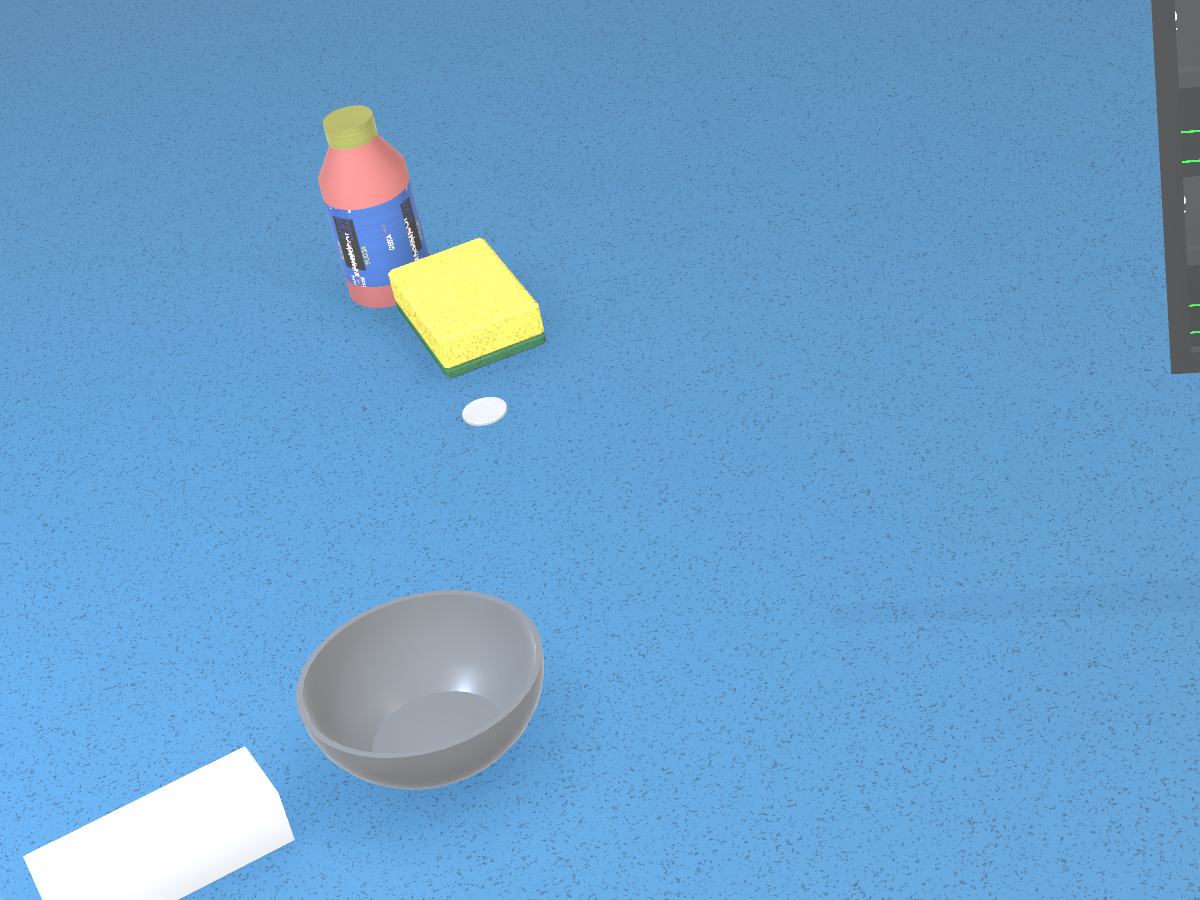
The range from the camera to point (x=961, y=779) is 106 centimeters.
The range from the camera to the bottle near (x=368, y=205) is 144 centimeters.
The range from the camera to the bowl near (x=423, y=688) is 117 centimeters.
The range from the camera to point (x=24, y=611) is 129 centimeters.
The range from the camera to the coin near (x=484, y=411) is 136 centimeters.
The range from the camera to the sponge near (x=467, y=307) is 141 centimeters.
